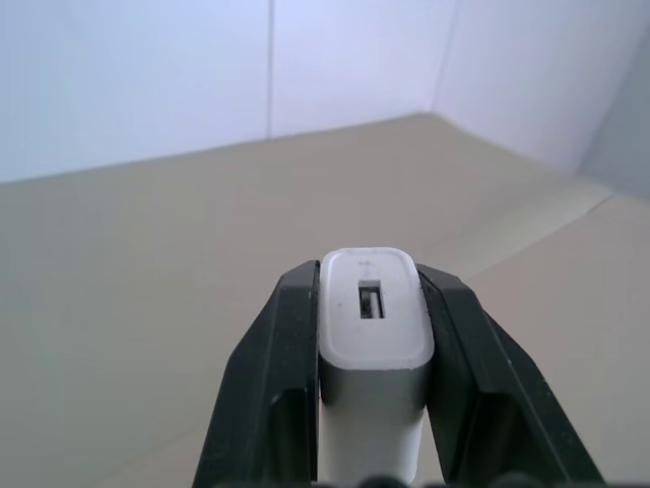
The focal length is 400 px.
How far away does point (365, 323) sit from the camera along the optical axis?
77 millimetres

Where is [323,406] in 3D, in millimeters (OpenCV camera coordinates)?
(0, 32, 78)

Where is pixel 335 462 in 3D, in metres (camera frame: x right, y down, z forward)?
(0.002, 0.047, 0.087)

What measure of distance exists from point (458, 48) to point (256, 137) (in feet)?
1.61

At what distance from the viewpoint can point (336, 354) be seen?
0.07 metres

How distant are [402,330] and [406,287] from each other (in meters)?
0.01

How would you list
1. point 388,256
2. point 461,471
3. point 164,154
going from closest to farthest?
1. point 461,471
2. point 388,256
3. point 164,154

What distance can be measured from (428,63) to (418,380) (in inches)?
33.71

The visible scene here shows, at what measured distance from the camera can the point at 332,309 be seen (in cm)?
8.0

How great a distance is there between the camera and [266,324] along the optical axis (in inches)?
2.87

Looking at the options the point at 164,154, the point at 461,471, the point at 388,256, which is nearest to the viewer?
the point at 461,471

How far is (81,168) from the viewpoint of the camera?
1.709ft

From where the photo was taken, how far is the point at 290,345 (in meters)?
0.07

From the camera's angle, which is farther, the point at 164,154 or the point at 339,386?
the point at 164,154

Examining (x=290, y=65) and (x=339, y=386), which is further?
(x=290, y=65)

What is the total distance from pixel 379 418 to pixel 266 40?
2.017ft

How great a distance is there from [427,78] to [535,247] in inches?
19.47

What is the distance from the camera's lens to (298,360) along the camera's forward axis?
0.209 feet

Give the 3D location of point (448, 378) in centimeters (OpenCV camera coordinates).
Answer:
(2.1, 2.3, 6.7)

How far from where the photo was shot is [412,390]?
0.07 metres

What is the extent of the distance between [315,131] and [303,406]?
70.6 centimetres

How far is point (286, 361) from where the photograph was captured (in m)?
0.06
